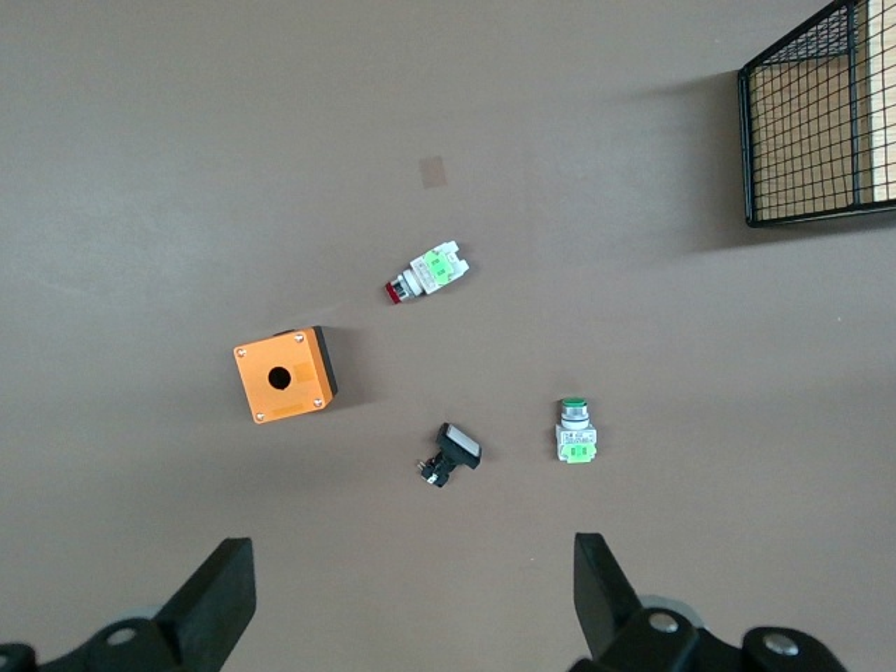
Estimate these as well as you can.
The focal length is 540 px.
How far is the fingertip position from the orange box at (284,367) (cm)? Round it.
Distance is 38 centimetres.

